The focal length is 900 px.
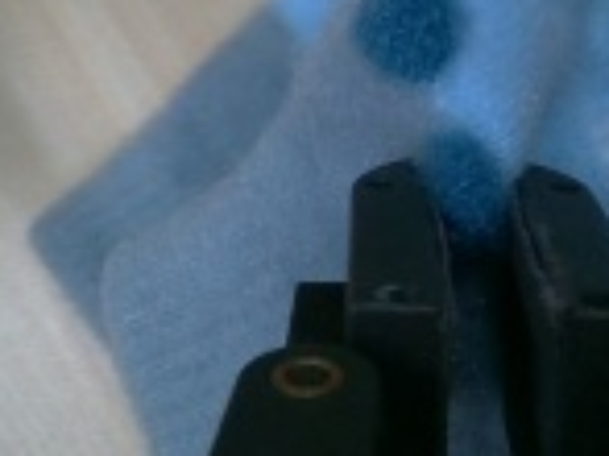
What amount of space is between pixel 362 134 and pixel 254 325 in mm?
24

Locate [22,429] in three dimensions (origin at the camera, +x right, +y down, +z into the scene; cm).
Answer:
(-5.6, 4.0, 18.6)

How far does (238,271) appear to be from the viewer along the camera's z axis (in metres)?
0.100

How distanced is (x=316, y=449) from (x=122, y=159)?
0.135m

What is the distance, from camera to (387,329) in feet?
0.237

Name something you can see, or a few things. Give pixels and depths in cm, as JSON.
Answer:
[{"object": "blue glove", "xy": [470, 114], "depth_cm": 8.5}]

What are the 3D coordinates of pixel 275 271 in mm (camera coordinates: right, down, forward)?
(-3, 5, 97)

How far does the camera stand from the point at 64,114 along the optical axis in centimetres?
19.4

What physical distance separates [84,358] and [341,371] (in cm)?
12.7

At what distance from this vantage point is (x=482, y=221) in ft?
0.296

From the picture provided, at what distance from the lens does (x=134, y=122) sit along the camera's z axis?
0.192 m

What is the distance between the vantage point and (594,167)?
0.096 m

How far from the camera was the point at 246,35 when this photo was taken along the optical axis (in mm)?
186

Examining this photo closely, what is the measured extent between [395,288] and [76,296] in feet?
0.414

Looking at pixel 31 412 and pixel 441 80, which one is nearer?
pixel 441 80

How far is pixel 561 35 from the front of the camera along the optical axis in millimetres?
90
